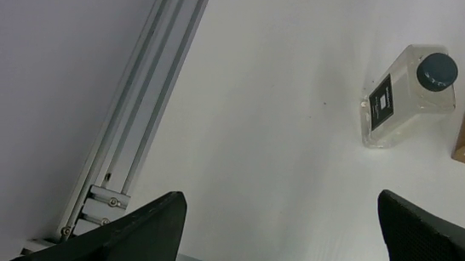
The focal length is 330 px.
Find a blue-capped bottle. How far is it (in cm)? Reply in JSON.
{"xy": [411, 96], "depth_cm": 32.9}
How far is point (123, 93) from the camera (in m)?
0.494
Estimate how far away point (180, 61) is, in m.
0.498
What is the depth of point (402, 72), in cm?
34.8
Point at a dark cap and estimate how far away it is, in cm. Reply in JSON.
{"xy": [438, 70], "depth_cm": 31.3}
